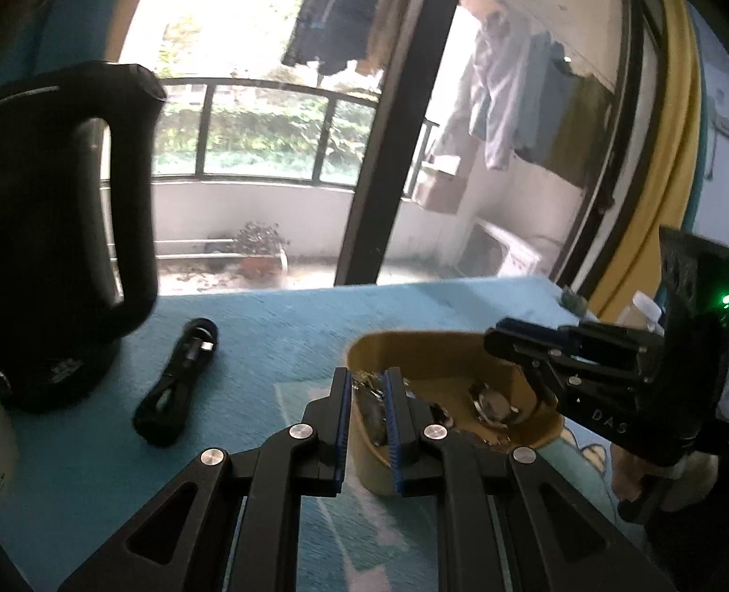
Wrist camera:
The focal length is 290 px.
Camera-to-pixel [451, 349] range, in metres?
0.23

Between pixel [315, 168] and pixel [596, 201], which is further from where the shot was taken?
pixel [315, 168]

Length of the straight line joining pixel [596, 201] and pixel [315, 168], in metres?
1.53

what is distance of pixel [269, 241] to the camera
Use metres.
1.54

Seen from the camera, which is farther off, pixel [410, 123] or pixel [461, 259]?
pixel [461, 259]

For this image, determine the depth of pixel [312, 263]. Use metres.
1.90

